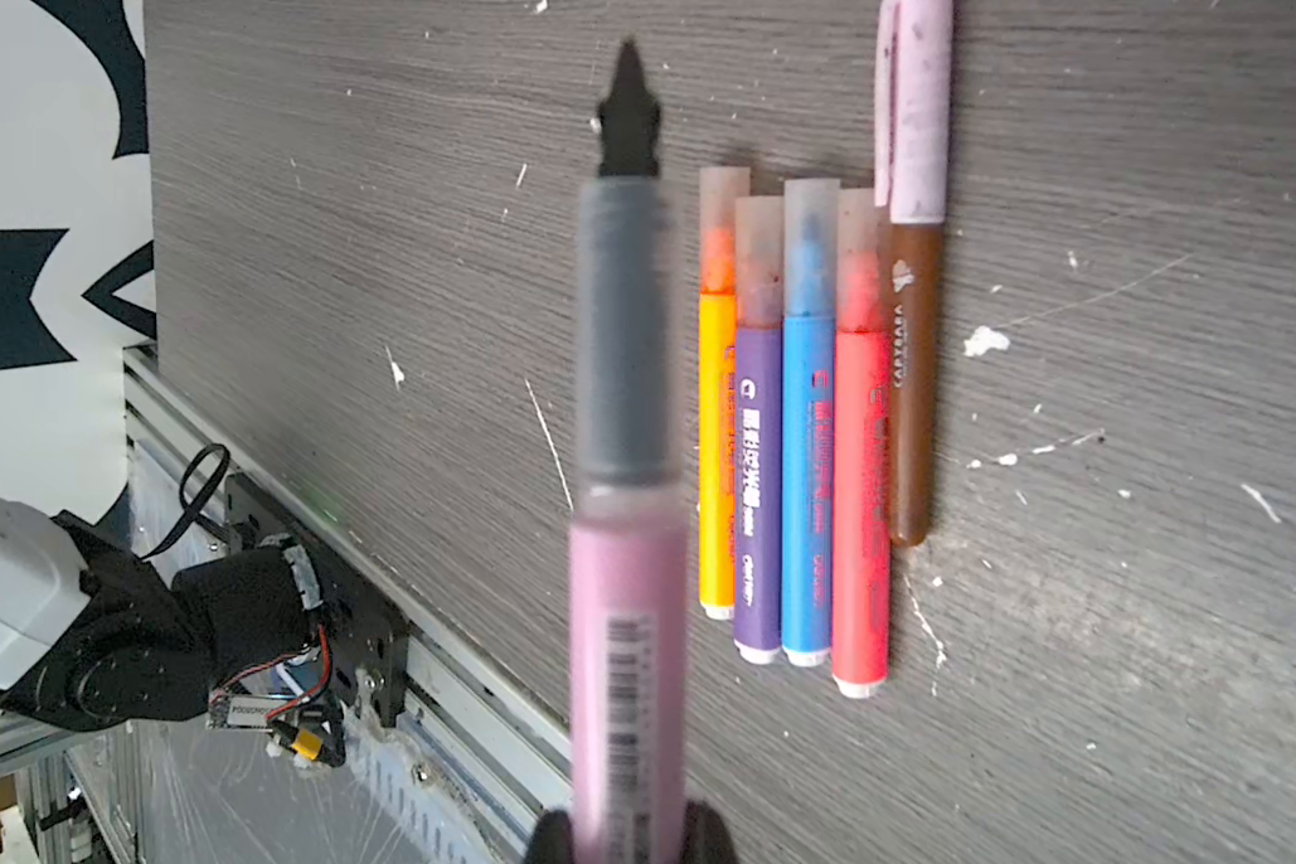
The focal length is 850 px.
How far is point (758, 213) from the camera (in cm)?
24.2
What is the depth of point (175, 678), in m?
0.41
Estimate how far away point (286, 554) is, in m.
0.48
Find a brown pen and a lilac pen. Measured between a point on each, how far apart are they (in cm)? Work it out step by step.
Brown pen: at (920, 5), depth ~ 20.3 cm
Lilac pen: at (634, 598), depth ~ 7.6 cm
Gap across the image ~ 12.3 cm
Depth gap = 20.3 - 7.6 = 12.7 cm
Straight-line distance = sqrt(gap across the image**2 + depth gap**2) = sqrt(12.3**2 + 12.7**2) = 17.7 cm
